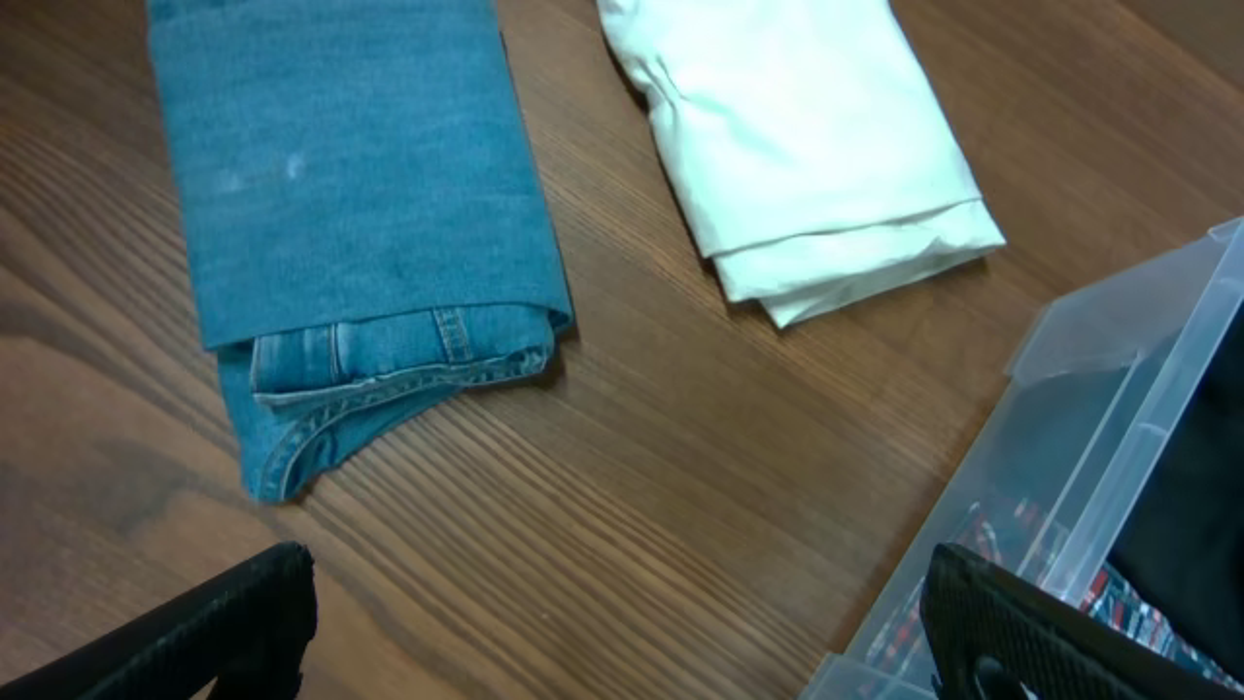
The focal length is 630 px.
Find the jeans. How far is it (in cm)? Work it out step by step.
Location: (381, 298)
Edges: (188, 258), (534, 165)
Apparent size = sqrt((534 - 188)^2 + (258 - 165)^2) = 358 px
Physical size: about 17.4 cm
Distance = focal length * physical size / apparent size = 630 * 17.4 / 358 = 30.6 cm
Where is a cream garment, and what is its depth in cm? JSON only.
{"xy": [827, 191], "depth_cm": 35.0}
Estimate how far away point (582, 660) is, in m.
0.333
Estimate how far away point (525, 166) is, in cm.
33.3
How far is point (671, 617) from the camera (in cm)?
34.4
